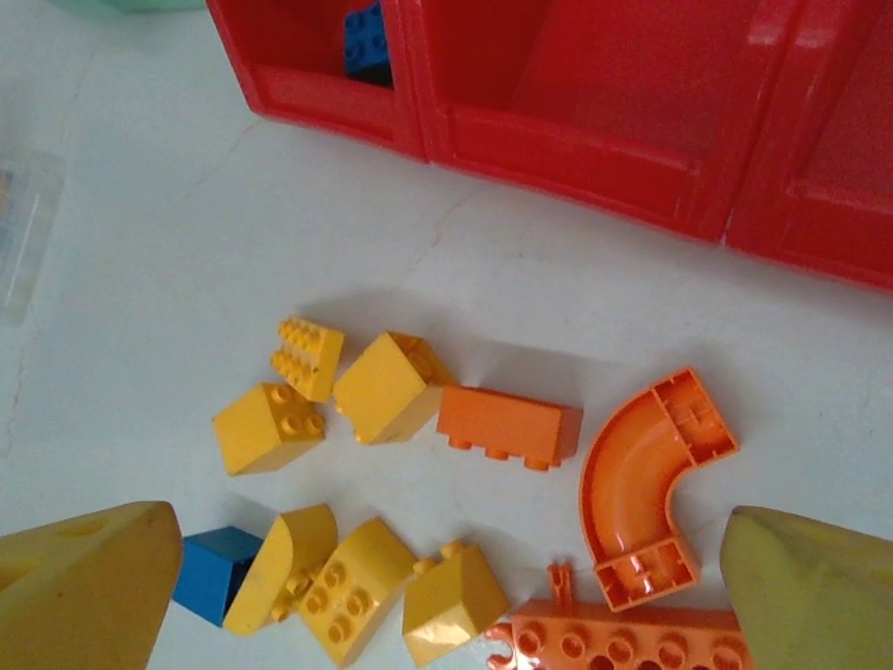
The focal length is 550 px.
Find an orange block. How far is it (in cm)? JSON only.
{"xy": [537, 432], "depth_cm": 19.3}
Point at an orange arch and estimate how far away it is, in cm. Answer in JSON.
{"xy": [667, 433], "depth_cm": 19.1}
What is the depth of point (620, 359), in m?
0.213
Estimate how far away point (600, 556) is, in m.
0.197
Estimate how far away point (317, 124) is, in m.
0.263
